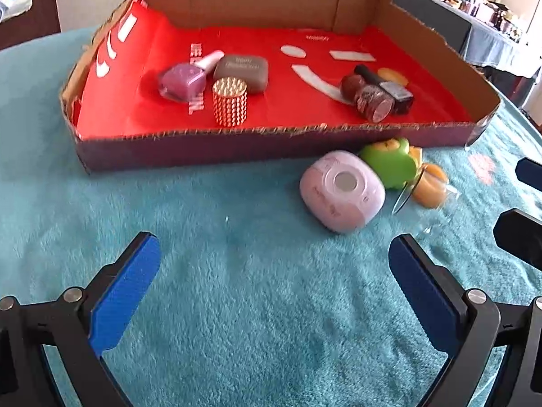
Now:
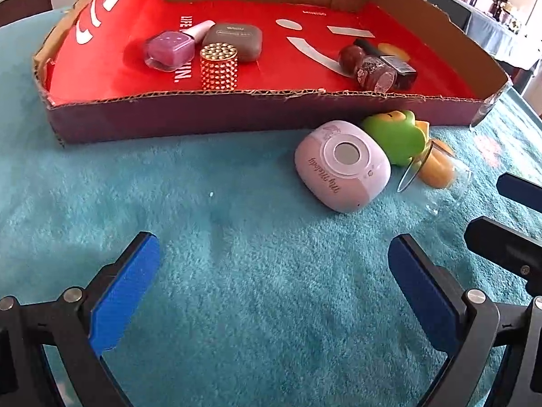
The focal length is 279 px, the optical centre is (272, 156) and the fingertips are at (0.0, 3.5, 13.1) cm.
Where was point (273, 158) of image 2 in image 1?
[281, 186]
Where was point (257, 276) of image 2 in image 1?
[267, 290]
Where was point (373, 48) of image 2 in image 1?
[372, 74]
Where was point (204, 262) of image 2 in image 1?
[221, 278]
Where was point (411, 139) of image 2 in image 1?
[404, 167]
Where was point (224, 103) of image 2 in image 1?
[237, 140]
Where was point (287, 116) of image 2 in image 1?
[292, 148]
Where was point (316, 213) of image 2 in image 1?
[319, 235]
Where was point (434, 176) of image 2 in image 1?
[426, 197]
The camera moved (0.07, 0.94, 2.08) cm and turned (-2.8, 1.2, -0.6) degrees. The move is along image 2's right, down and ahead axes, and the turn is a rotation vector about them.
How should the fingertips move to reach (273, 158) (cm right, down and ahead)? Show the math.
Match in image 1: (281, 186)
Lens distortion: small
With the camera's turn undone = (281, 186) rotated by (2.8, -1.2, 0.6) degrees = (275, 172)
Parallax in y = 172 - 158 = 14 px
Pixels from centre = 172 - 156 = 16 px
Depth = (focal length · move down - pixels from centre · move ahead) / parallax = (279 · 0.94 - 16 · 2.08) / 14 = (262.26 - 33.28) / 14 = 228.98 / 14 = 16.4 cm
Right of the camera = (x - centre x) · depth / focal length = (273 - 272) · 16.4 / 279 = 0.1 cm
Down from the camera = (y - centre y) · depth / focal length = (158 - 156) · 16.4 / 279 = 0.1 cm
From the fingertips = (right, down, depth) - fingertips = (0.1, 0.1, 16.4) - (0.0, 3.5, 13.1) = (0.1, -3.4, 3.3) cm
Is that point where the fingertips would close? no
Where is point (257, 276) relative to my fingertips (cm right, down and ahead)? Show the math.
Match in image 1: (267, 290)
Lens distortion: too large to triangulate
Depth ≈ 11.7 cm
Right of the camera ≈ -0.7 cm
Down from the camera ≈ 5.4 cm
From the fingertips = (right, down, depth) - fingertips = (-0.7, 5.4, 11.7) - (0.0, 3.5, 13.1) = (-0.7, 1.9, -1.4) cm
Is that point where the fingertips would close? maybe
